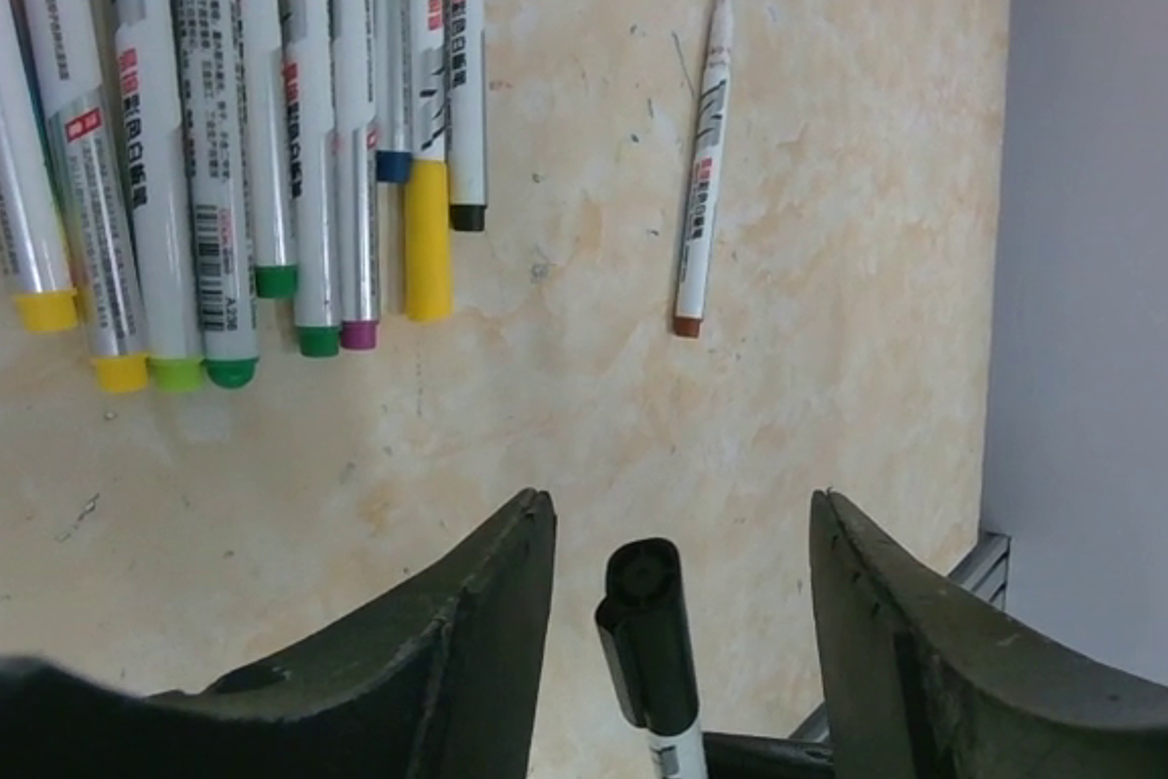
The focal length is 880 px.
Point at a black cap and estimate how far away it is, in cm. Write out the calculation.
Location: (637, 617)
Opposite edges: (603, 645), (688, 633)
Size in pixels = √((688 − 603)² + (645 − 633)²) = 86 px
Physical size ≈ 1.3 cm
Depth = focal length × physical size / size in pixels = 880 × 1.3 / 86 = 13.3 cm
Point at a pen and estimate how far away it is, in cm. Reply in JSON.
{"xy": [94, 191], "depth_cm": 16.7}
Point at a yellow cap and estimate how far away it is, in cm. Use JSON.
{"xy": [47, 309], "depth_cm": 16.4}
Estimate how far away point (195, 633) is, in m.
0.20
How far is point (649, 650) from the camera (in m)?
0.14
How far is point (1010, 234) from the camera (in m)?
0.69
